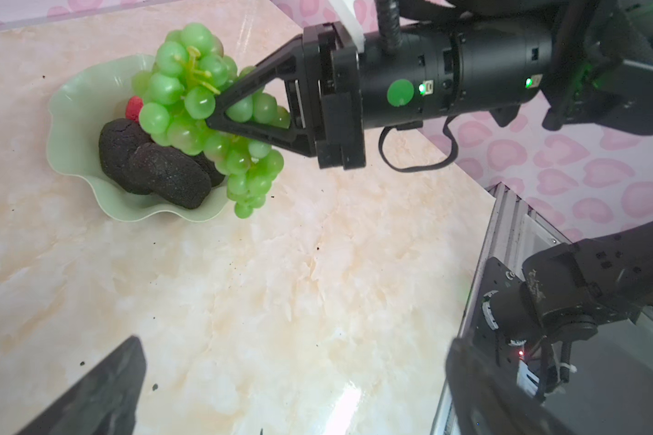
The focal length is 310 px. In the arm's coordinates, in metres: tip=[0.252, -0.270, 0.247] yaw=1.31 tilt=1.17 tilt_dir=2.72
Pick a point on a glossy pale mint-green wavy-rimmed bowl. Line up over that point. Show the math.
Glossy pale mint-green wavy-rimmed bowl: pixel (88, 101)
Spot straight below the gripper: (192, 415)
Offset right in the image ~ -0.171 m
Offset up in the image ~ 0.263 m
Image right, in the arm's axes = (cos(yaw), sin(yaw)) = (cos(1.31), sin(1.31)) = (0.258, 0.966)
Image up, in the arm's axes = (-sin(yaw), cos(yaw)) = (-0.966, 0.258)
Move = offset right * image right + offset up * image up = -0.171 * (0.258, 0.966) + 0.263 * (-0.966, 0.258) = (-0.298, -0.097) m
Goal = tip + move = (0.252, -0.270) + (-0.298, -0.097) = (-0.046, -0.367) m
Length of the move = sqrt((-0.298)**2 + (-0.097)**2) = 0.313 m
Already lined up (within 0.02 m)? 0.313 >= 0.02, so no
